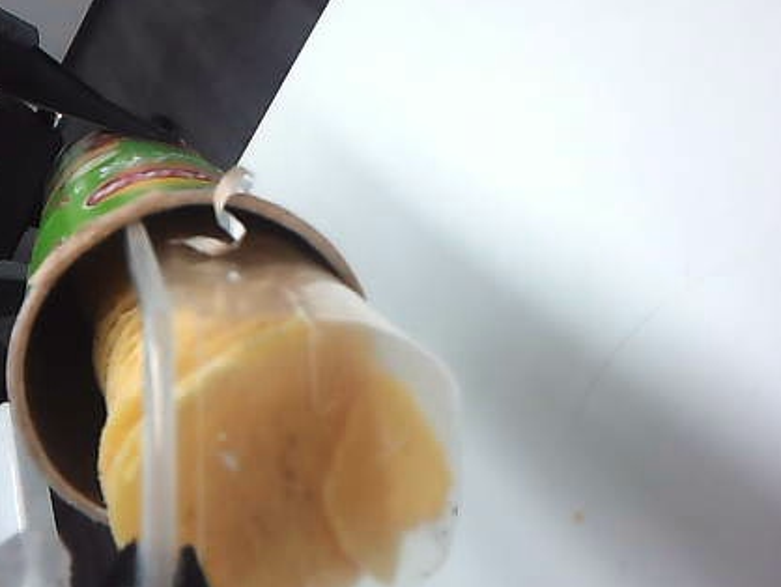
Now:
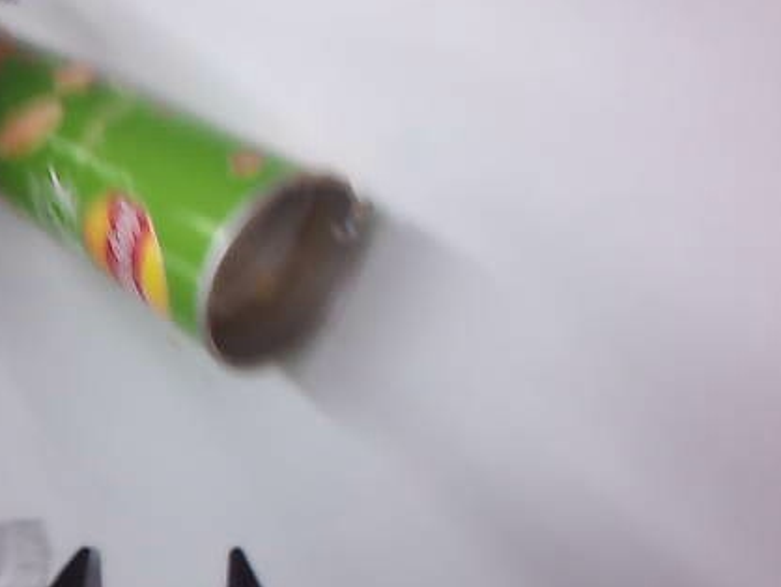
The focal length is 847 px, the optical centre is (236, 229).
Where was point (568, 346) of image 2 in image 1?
out of view
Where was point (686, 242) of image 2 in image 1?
out of view
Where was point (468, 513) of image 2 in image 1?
out of view
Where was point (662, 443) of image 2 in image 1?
out of view
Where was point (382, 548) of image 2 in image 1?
out of view
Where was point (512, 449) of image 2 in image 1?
out of view
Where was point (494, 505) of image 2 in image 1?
out of view
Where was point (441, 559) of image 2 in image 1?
out of view
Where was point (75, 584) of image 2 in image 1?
on the gripper
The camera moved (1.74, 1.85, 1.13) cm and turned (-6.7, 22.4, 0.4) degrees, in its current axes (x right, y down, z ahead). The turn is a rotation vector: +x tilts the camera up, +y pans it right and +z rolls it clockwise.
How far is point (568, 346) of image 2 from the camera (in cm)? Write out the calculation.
In image 1: out of view, so can't triangulate
Estimated depth ≈ 24.9 cm
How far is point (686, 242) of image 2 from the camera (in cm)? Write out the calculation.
In image 1: out of view, so can't triangulate
Estimated depth ≈ 24.0 cm
